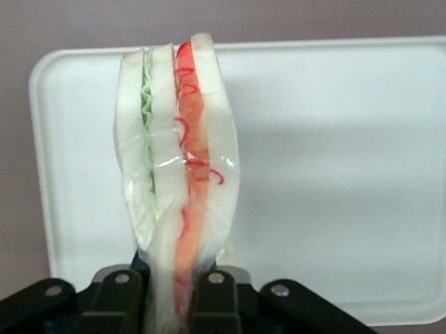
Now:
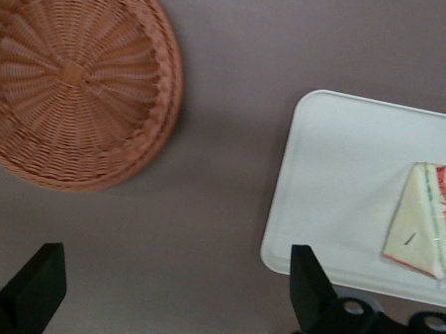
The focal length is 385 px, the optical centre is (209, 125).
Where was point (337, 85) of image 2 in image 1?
[88, 44]
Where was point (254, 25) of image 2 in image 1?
out of view
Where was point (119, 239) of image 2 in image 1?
out of view
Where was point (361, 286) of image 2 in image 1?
hidden
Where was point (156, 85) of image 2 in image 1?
out of view
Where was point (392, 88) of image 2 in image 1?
[167, 29]
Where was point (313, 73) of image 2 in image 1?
[49, 35]
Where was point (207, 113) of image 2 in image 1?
out of view
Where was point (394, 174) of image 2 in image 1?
hidden
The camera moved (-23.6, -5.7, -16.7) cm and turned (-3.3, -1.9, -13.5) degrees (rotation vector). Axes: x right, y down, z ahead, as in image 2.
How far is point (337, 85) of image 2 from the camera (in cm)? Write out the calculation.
In image 1: (88, 44)
Lens distortion: small
Without the rotation = (88, 44) rotated by (3.3, 1.9, 13.5) degrees = (125, -3)
Parallax in x = 125 - 337 = -212 px
Pixels from centre = 125 - 209 = -84 px
Depth = (focal length × move right - pixels from centre × move ahead) / parallax = (385 × (-23.6) - (-84) × (-16.7)) / (-212) = (-9086 - 1402.8) / (-212) = -10488.8 / (-212) = 49.5 cm
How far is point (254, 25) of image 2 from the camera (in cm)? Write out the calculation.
In image 1: out of view, so can't triangulate
Depth ≈ 48.4 cm
